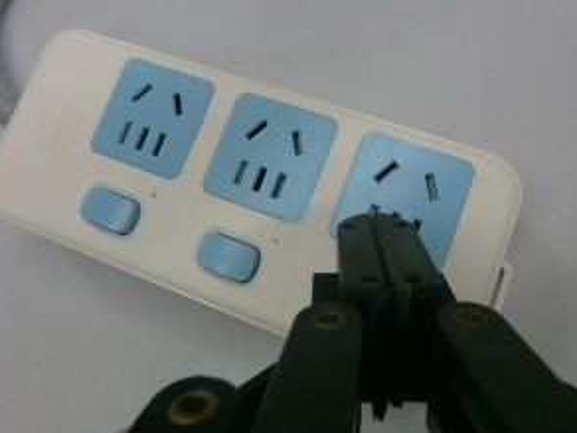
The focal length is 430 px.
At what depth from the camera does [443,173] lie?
119mm

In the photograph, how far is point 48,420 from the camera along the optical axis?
166 millimetres

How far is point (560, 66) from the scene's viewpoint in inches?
5.72

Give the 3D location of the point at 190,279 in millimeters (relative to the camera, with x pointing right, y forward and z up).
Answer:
(-29, 131, -19)

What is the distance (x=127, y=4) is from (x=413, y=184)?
0.150 m

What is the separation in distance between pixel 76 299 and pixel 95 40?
95 millimetres

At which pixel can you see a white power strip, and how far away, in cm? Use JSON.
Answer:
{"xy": [246, 180], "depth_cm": 13.2}

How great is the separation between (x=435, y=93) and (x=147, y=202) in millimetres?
107

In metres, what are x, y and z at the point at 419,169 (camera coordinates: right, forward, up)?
(0.038, 0.121, 0.014)

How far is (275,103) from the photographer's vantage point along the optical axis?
0.442 ft

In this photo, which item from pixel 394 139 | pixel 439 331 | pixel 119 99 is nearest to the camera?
pixel 439 331

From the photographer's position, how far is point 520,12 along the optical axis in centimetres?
15.2

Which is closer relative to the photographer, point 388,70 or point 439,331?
point 439,331

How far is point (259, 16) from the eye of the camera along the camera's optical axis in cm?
17.6

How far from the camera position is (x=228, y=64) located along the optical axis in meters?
0.175

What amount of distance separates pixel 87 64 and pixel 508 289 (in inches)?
6.38

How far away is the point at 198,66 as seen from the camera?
0.473 ft

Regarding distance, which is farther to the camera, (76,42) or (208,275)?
(76,42)
